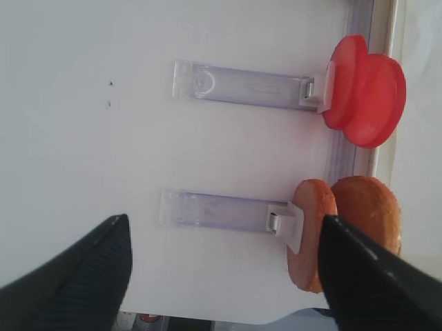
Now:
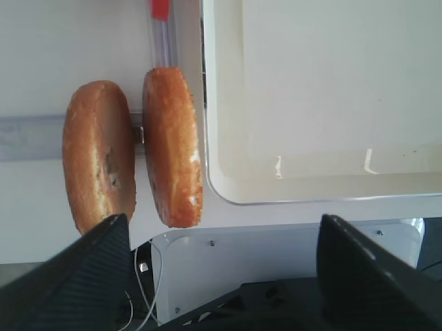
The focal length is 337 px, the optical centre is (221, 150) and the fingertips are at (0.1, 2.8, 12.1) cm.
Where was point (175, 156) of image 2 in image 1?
[389, 233]
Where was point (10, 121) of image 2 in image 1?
[216, 197]
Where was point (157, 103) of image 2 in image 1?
[370, 197]
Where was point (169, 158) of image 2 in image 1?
[384, 234]
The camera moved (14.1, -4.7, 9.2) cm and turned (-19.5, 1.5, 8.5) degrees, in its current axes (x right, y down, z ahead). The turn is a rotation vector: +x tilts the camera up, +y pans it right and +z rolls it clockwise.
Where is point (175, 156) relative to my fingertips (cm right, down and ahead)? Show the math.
In image 1: (389, 233)
Lens distortion: small
With the camera's turn undone = (389, 233) rotated by (19.5, -1.5, -8.5) degrees = (378, 92)
Shift in x = 378 - 175 = 203 px
Pixels from centre = 378 - 221 = 157 px
Depth = (focal length * move right - pixels from centre * move ahead) / shift = (337 * 14.1 - 157 * 9.2) / 203 = (4751.7 - 1444.4) / 203 = 3307.3 / 203 = 16.3 cm
Right of the camera = (x - centre x) * depth / focal length = (175 - 221) * 16.3 / 337 = -2.2 cm
Down from the camera = (y - centre y) * depth / focal length = (156 - 150) * 16.3 / 337 = 0.3 cm
From the fingertips = (right, down, depth) - fingertips = (-2.2, 0.3, 16.3) - (0.1, 2.8, 12.1) = (-2.3, -2.5, 4.2) cm
Between the fingers? no
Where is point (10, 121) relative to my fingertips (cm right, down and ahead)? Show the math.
In image 1: (216, 197)
Lens distortion: small
With the camera's turn undone = (216, 197) rotated by (19.5, -1.5, -8.5) degrees = (205, 82)
Shift in x = 205 - 10 = 195 px
Pixels from centre = 205 - 221 = -16 px
Depth = (focal length * move right - pixels from centre * move ahead) / shift = (337 * 14.1 - (-16) * 9.2) / 195 = (4751.7 - (-147.2)) / 195 = 4898.9 / 195 = 25.1 cm
Right of the camera = (x - centre x) * depth / focal length = (10 - 221) * 25.1 / 337 = -15.7 cm
Down from the camera = (y - centre y) * depth / focal length = (121 - 150) * 25.1 / 337 = -2.2 cm
From the fingertips = (right, down, depth) - fingertips = (-15.7, -2.2, 25.1) - (0.1, 2.8, 12.1) = (-15.8, -5.0, 13.0) cm
Between the fingers? no
